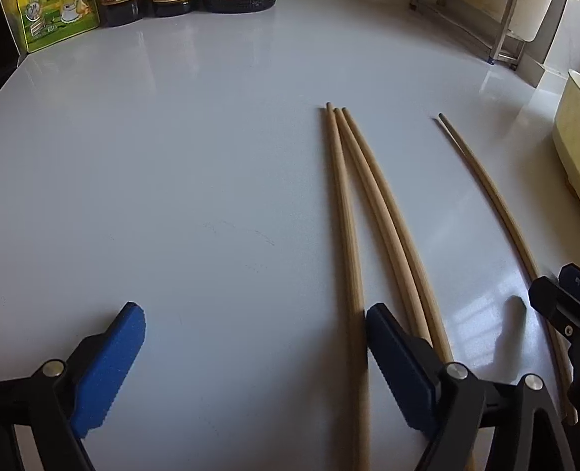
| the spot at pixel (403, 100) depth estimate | 22 cm |
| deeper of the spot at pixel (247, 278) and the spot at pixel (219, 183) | The spot at pixel (219, 183) |
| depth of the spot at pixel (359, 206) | 15 cm |
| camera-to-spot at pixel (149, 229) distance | 14 cm |
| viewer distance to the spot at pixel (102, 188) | 15 cm |
